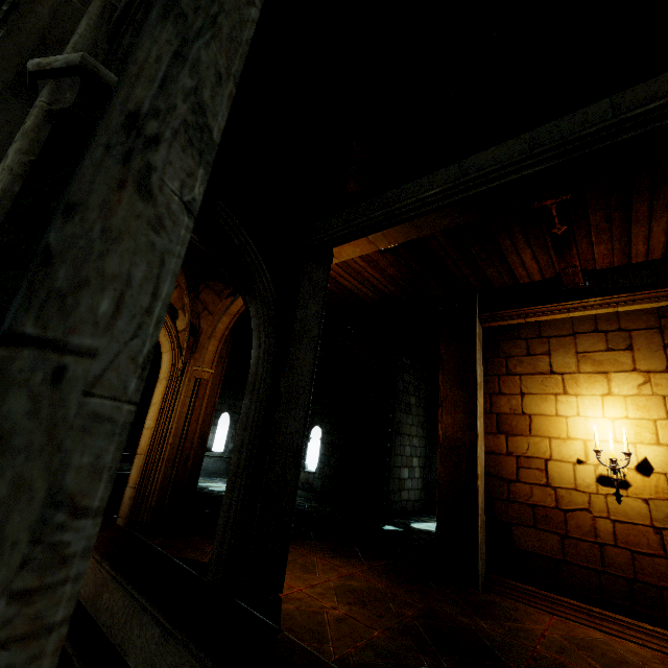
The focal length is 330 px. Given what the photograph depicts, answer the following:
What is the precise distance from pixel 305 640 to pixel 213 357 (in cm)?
506

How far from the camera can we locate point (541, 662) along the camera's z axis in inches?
136

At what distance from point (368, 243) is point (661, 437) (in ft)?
16.4

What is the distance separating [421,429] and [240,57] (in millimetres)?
13050

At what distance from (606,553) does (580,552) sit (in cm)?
31

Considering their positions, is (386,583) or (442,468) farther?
(442,468)

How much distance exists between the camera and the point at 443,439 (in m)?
6.28

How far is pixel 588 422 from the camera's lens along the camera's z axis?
17.4 ft

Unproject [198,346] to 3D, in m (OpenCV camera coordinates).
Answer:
(-2.74, 0.24, 6.78)

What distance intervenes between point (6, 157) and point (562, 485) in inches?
272

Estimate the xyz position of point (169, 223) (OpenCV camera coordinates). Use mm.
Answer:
(-191, -128, 389)

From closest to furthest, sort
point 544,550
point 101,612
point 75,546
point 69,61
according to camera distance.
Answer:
1. point 75,546
2. point 69,61
3. point 101,612
4. point 544,550

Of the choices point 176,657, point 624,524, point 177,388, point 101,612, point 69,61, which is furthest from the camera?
point 177,388

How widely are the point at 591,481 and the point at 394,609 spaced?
3475mm

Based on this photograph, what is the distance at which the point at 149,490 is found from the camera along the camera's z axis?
5.98 m

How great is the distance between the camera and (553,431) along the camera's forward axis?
555 cm

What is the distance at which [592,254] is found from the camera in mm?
5301

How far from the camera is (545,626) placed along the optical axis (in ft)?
14.0

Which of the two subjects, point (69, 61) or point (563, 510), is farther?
point (563, 510)

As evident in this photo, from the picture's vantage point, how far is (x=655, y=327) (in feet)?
17.0

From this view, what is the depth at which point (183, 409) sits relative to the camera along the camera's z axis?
645cm

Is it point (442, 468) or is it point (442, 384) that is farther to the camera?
point (442, 384)

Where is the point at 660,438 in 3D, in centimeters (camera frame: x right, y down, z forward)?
(464, 149, 475)
